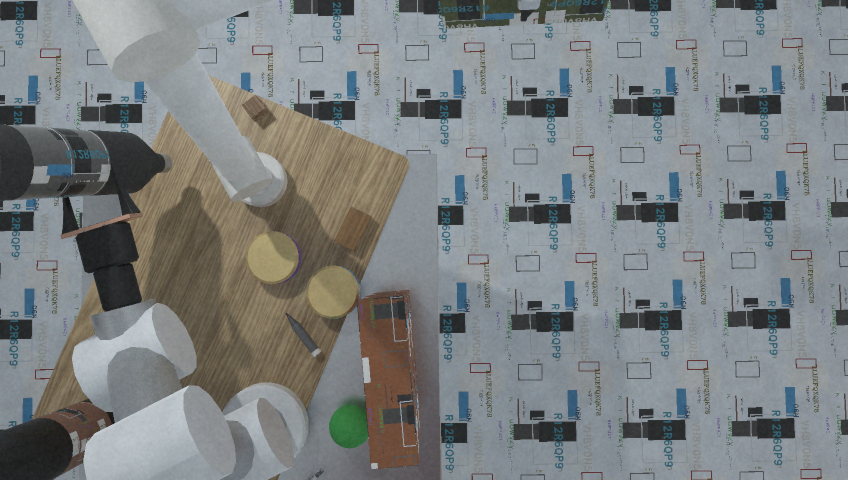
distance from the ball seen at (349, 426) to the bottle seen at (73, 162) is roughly 53.5 cm
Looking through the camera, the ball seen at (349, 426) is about 100.7 cm away.
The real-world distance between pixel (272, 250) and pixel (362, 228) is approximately 14.8 cm.
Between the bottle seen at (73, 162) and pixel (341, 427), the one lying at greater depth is pixel (341, 427).
